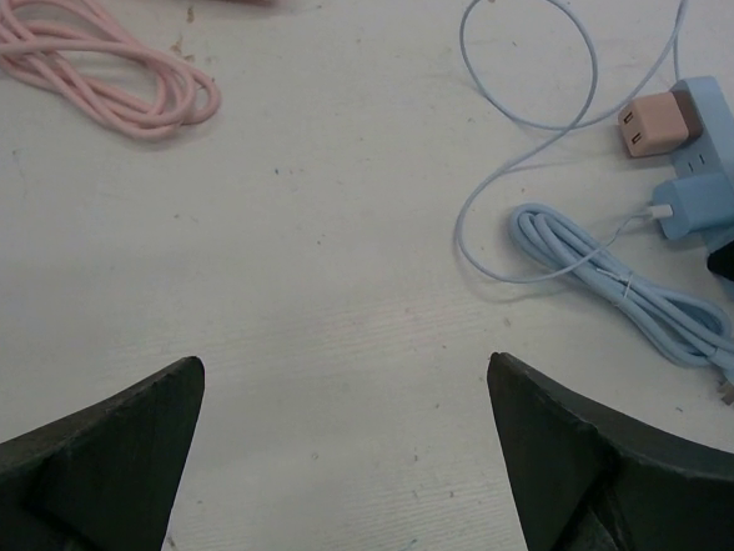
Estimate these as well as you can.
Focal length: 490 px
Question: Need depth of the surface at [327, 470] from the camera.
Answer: 30.6 cm

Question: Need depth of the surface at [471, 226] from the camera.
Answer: 36.1 cm

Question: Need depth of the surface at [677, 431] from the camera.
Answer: 33.3 cm

